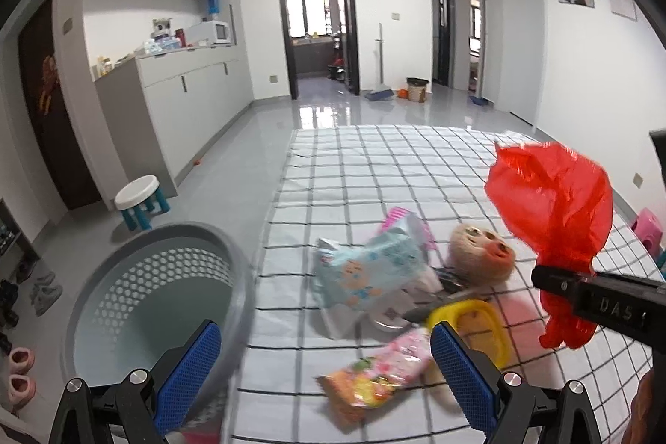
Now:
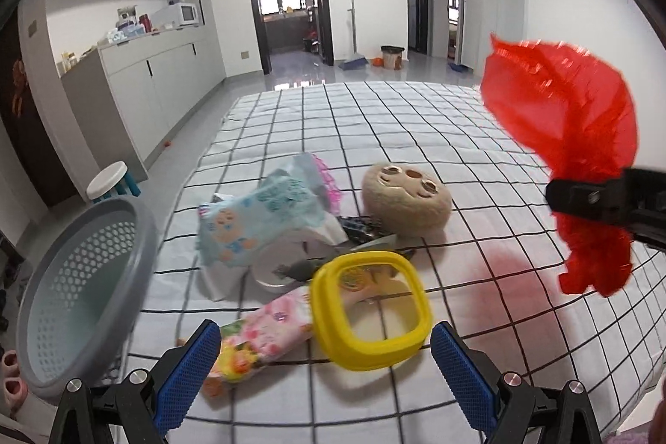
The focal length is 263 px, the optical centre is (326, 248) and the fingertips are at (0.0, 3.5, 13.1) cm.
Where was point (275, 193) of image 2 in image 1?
[398, 250]
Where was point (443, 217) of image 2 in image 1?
[510, 270]
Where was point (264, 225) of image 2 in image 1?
[389, 277]
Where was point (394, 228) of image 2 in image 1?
[478, 281]
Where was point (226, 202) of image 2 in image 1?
[348, 252]
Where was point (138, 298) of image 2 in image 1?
[245, 334]
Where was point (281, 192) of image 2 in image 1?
[403, 249]
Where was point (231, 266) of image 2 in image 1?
[356, 309]
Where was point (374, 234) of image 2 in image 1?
[461, 284]
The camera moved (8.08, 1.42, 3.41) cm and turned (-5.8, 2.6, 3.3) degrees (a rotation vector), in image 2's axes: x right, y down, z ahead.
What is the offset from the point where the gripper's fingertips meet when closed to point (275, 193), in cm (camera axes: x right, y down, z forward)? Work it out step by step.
In image 1: (398, 250)
Lens distortion: small
Without the rotation = (398, 250) rotated by (5.8, -2.6, -3.3) degrees = (385, 220)
Parallax in x = 385 - 275 = 110 px
Pixels from centre = 385 - 326 = 59 px
Depth = (focal length * move right - pixels from centre * move ahead) / parallax = (263 * 8.08 - 59 * 3.41) / 110 = (2125.04 - 201.19) / 110 = 1923.85 / 110 = 17.5 cm
Right of the camera ~ -3.5 cm
Down from the camera ~ -3.8 cm
Offset = (right, down, depth) - fingertips = (-3.5, -3.8, 17.5) - (0.0, 3.5, 13.1) = (-3.5, -7.3, 4.4) cm
Between the fingers? no
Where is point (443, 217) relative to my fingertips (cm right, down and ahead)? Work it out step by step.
In image 1: (510, 270)
Lens distortion: too large to triangulate
Estimated depth ~ 17.8 cm
Right of the camera ~ 8.6 cm
Down from the camera ~ -2.3 cm
Offset = (right, down, depth) - fingertips = (8.6, -2.3, 17.8) - (0.0, 3.5, 13.1) = (8.6, -5.8, 4.7) cm
Between the fingers? no
